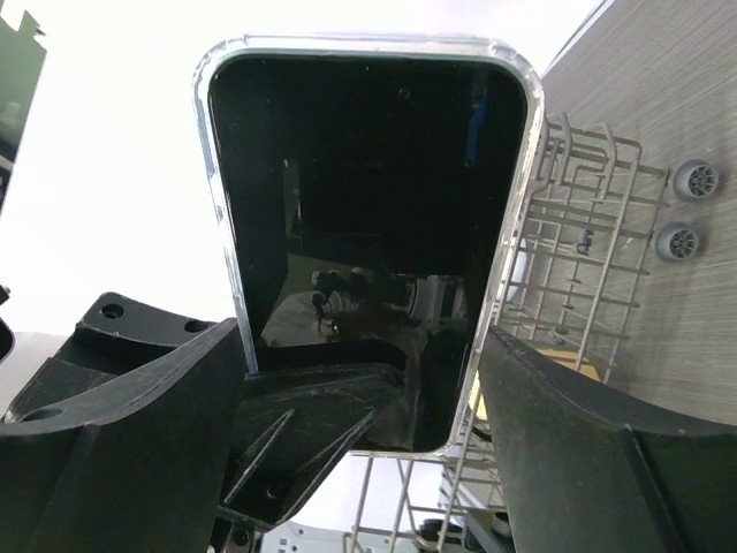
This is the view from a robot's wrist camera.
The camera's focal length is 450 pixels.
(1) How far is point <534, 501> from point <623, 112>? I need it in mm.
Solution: 554 millimeters
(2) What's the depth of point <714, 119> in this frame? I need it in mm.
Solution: 388 millimeters
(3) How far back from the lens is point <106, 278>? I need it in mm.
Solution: 871 millimeters
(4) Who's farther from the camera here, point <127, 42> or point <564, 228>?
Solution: Point <127, 42>
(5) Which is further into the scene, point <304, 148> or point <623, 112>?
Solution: Point <623, 112>
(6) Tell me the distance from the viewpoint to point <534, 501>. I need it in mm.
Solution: 92 millimeters
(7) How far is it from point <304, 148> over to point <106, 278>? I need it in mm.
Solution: 913 millimeters
